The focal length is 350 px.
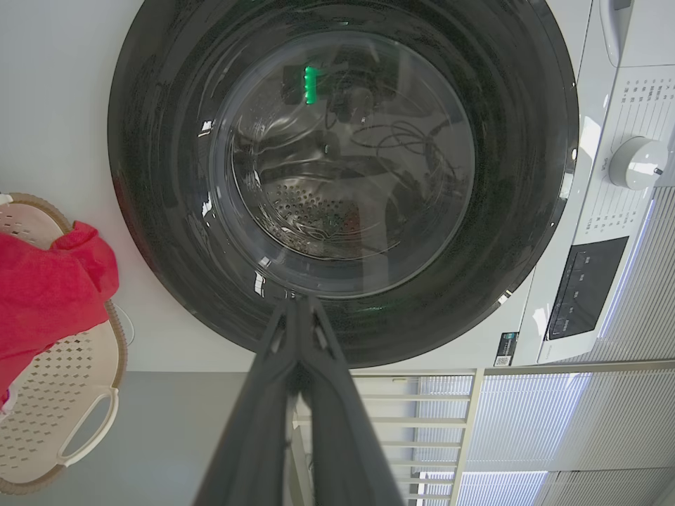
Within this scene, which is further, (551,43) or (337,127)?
(337,127)

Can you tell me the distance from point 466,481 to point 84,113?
2395 millimetres

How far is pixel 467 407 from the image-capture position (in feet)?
5.403

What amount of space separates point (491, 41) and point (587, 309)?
1.193 ft

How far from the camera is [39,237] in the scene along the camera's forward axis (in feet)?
1.132

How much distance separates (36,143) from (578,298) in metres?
0.660

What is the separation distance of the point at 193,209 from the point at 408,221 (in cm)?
23.7

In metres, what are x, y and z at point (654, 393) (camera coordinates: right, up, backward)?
(1.454, -0.644, -1.640)

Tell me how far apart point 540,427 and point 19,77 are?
2.230 m

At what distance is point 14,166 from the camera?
350mm

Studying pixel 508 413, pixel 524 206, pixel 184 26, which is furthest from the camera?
pixel 508 413

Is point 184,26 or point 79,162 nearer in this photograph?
point 184,26

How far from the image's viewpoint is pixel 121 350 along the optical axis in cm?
43.2

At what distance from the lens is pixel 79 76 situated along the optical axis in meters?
0.303

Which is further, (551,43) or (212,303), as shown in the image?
(212,303)

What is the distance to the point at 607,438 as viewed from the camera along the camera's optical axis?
179.8 centimetres

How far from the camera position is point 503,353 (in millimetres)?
483

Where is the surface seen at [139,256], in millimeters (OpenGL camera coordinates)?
(-244, -5, -405)

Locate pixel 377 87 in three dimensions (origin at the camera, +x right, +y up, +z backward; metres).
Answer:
(0.040, 0.162, -0.337)

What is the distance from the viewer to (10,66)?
0.977 ft

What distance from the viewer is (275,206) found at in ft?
1.328

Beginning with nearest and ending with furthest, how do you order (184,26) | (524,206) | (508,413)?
1. (184,26)
2. (524,206)
3. (508,413)

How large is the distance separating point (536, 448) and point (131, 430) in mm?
1983
